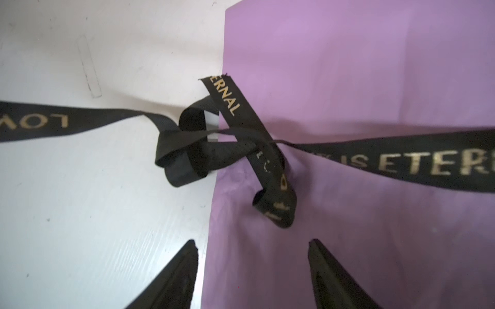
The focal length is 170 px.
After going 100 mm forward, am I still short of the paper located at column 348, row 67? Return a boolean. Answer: false
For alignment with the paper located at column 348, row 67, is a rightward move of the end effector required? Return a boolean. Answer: true
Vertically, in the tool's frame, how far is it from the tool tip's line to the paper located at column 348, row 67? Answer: up: 82 mm
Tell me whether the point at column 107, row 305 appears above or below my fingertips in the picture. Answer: below
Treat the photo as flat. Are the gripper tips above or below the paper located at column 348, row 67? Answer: below
